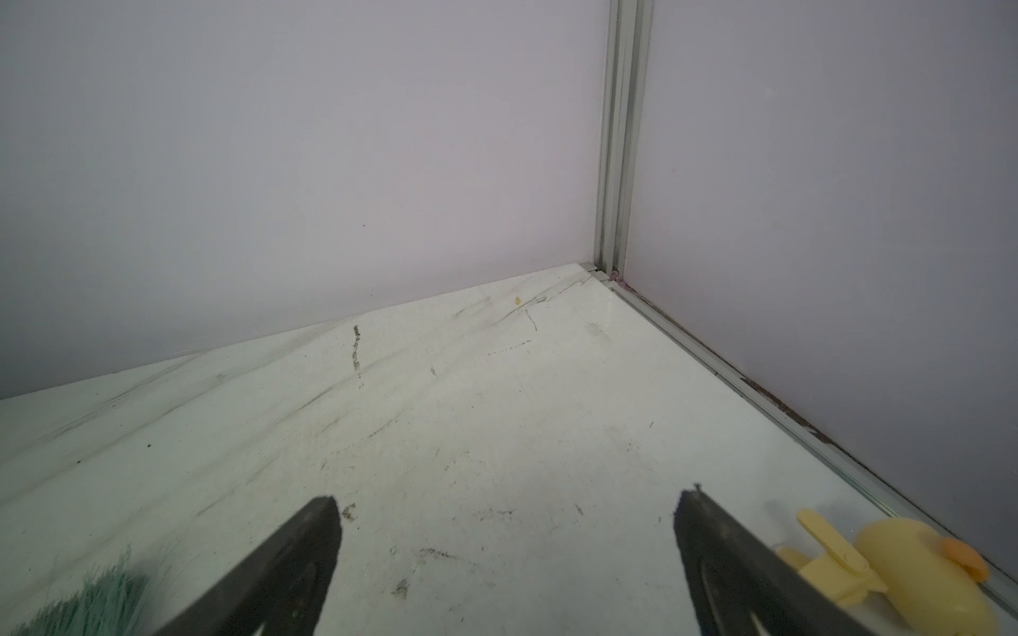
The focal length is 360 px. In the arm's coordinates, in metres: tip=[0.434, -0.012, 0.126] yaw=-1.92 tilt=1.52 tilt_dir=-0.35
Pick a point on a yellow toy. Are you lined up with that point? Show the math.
Yellow toy: pixel (924, 568)
Spot straight below the gripper: below the image
Gap right in the image ≈ 0.168 m
Gap up in the image ≈ 0.019 m
Image right, in the arm's axes = (cos(yaw), sin(yaw)) = (cos(-1.92), sin(-1.92)) = (-0.342, -0.940)
Image up, in the arm's axes = (-sin(yaw), cos(yaw)) = (0.940, -0.342)
Move = gap right * image right + gap up * image up = 0.168 * (-0.342, -0.940) + 0.019 * (0.940, -0.342) = (-0.040, -0.164) m
Target = tip + move = (0.434, -0.012) + (-0.040, -0.164) = (0.394, -0.176) m
Distance to move = sqrt((-0.040)^2 + (-0.164)^2) = 0.169 m
Lined up (within 0.02 m)? 0.169 >= 0.02, so no
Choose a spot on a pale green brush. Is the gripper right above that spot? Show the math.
Pale green brush: pixel (101, 610)
Spot straight below the gripper: below the image
Gap right in the image ≈ -0.202 m
Gap up in the image ≈ 0.028 m
Image right, in the arm's axes = (cos(yaw), sin(yaw)) = (cos(-1.92), sin(-1.92)) = (-0.342, -0.940)
Image up, in the arm's axes = (-sin(yaw), cos(yaw)) = (0.940, -0.342)
Move = gap right * image right + gap up * image up = -0.202 * (-0.342, -0.940) + 0.028 * (0.940, -0.342) = (0.095, 0.180) m
Target = tip + move = (0.434, -0.012) + (0.095, 0.180) = (0.529, 0.168) m
Distance to move = sqrt(0.095^2 + 0.180^2) = 0.204 m
Lined up (within 0.02 m)? 0.204 >= 0.02, so no
